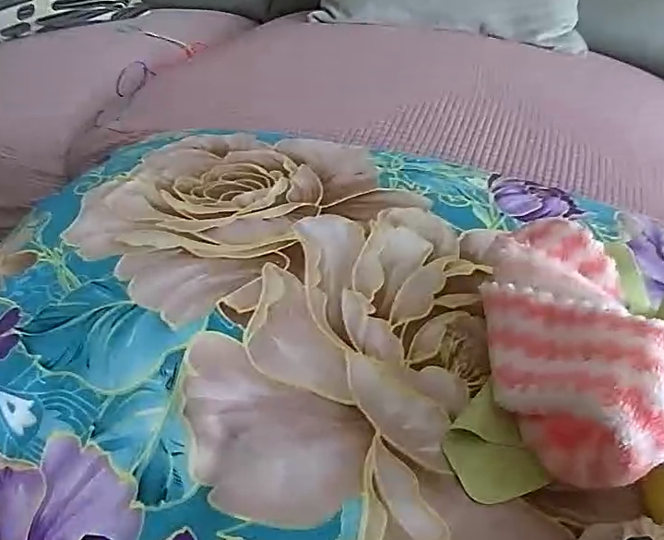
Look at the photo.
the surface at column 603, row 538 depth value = 18.8 centimetres
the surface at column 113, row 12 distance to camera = 93.5 centimetres
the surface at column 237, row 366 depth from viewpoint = 27.1 centimetres
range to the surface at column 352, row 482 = 22.7 centimetres
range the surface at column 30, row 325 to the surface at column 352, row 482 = 20.4 centimetres
